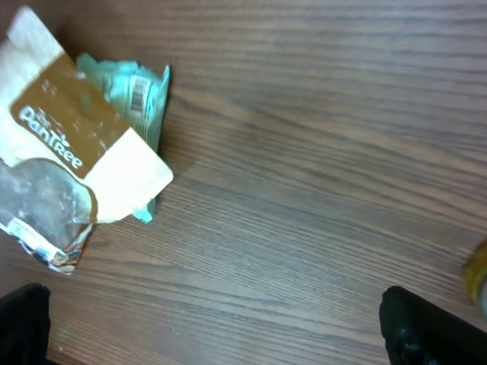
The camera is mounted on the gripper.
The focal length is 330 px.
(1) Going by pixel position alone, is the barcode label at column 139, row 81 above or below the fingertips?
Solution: above
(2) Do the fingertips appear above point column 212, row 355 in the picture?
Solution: yes
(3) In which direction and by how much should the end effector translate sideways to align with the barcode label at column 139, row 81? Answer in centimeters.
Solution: 6.5 left
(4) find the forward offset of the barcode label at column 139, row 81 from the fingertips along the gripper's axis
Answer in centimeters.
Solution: 18.5
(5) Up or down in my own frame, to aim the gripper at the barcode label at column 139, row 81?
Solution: up
